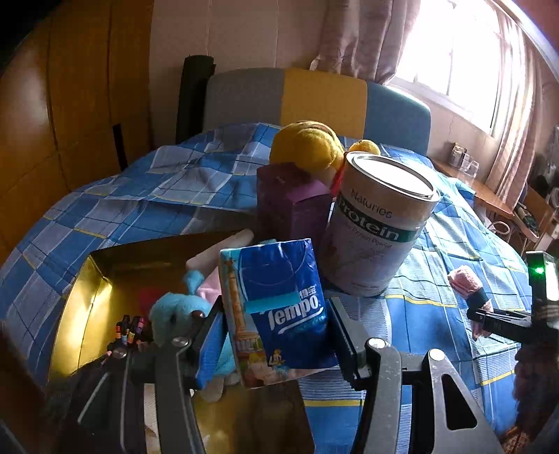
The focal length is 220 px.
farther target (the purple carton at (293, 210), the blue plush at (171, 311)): The purple carton
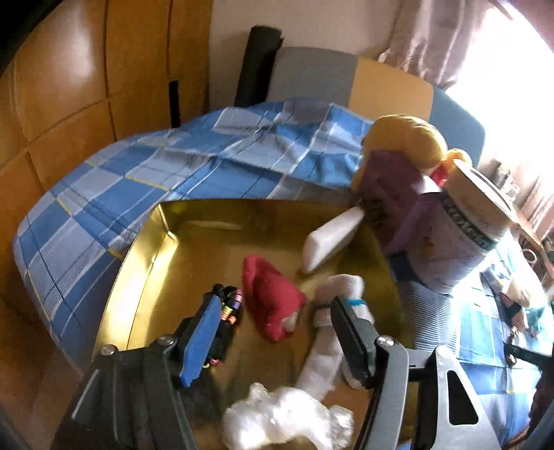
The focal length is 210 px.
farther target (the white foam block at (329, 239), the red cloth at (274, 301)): The white foam block
